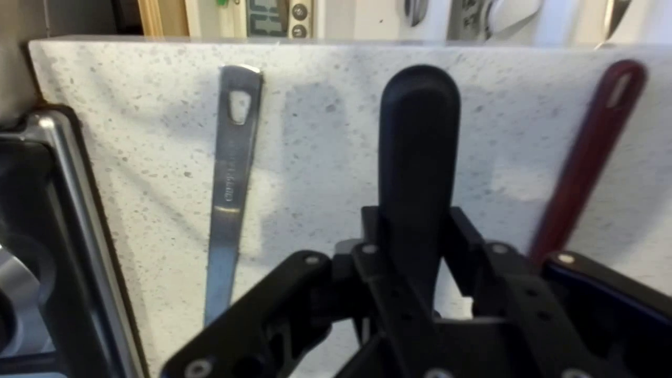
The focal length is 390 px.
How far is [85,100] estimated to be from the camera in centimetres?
19.3

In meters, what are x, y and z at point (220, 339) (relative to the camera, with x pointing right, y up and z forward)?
(-0.027, -0.034, 0.087)

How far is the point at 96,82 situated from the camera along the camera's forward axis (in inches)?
7.45

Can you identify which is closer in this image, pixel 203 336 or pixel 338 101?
pixel 203 336

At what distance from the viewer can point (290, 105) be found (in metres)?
0.197

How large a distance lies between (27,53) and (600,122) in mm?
286

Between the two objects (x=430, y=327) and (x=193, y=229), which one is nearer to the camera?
(x=430, y=327)

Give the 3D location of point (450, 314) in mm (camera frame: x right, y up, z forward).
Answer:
(77, -85, 263)

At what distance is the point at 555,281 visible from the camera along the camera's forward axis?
0.116 m

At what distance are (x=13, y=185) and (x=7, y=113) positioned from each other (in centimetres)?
3.3

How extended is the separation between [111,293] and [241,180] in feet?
0.362

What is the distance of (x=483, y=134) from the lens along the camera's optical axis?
0.683ft

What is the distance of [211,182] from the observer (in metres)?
0.215

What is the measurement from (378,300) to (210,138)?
0.476ft

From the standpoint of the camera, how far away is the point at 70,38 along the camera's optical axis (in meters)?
0.193

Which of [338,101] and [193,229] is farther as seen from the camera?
[193,229]

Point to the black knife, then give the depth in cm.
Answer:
(419, 137), 13.7 cm

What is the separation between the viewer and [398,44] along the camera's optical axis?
0.639ft
